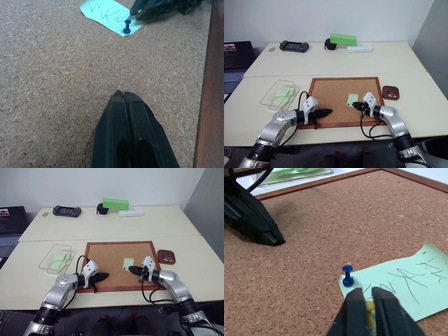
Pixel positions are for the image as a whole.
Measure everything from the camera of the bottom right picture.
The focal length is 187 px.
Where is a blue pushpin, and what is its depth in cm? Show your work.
Position in the image: (347, 275)
Edges: (348, 264), (348, 286)
Size in the image = 286 − 264 = 22 px
True size ≈ 1.5 cm
Distance from the camera = focal length × true size / size in the image = 187 × 1.5 / 22 = 12.8 cm
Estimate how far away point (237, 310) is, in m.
0.117
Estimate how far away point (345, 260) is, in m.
0.146
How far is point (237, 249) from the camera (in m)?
0.165
